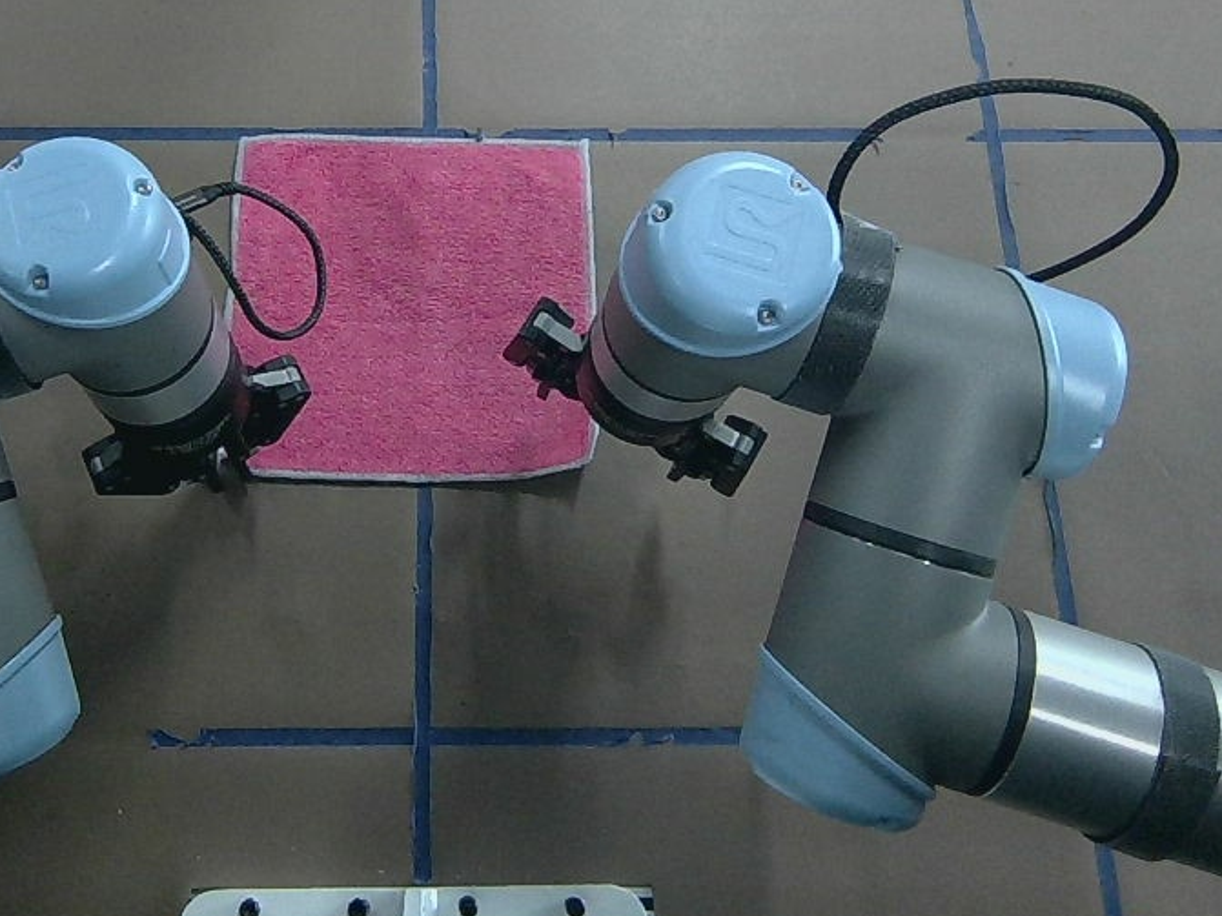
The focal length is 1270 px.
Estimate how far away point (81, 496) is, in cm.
80.2
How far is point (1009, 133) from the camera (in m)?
0.898
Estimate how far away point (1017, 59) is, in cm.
92.8
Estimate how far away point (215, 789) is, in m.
0.744
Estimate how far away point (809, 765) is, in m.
0.479
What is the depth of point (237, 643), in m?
0.776
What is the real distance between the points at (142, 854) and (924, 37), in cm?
75.6
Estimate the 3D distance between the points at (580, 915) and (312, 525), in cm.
27.0
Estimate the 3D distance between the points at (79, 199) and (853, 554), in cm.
32.9
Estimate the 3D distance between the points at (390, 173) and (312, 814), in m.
0.413
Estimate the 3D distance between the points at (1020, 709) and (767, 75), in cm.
54.5
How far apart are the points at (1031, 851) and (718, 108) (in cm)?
50.4
